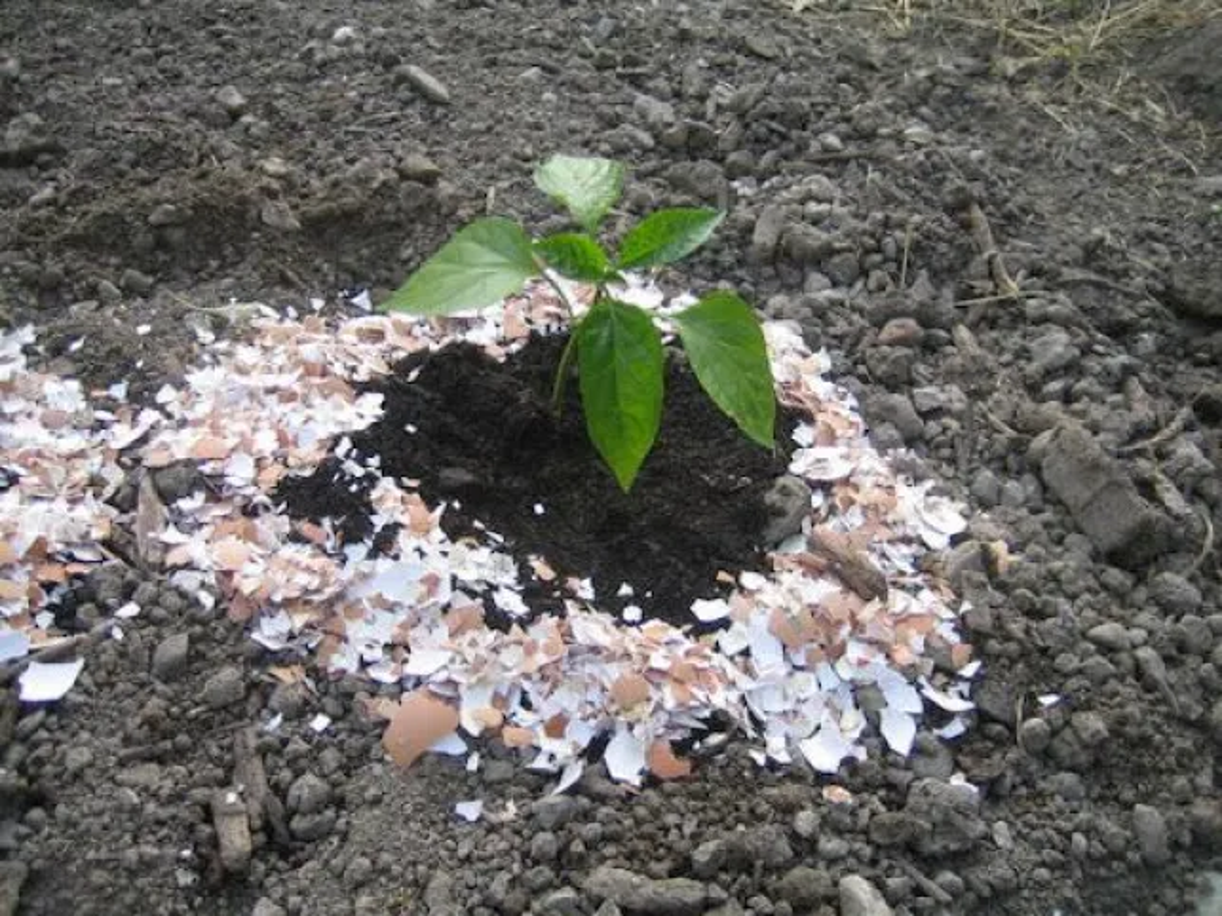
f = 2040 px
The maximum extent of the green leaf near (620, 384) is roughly 7 cm.
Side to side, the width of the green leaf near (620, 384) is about 3 cm.
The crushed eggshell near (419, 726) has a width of 3 cm.
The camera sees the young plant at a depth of 77 cm.
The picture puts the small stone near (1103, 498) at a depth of 86 cm.
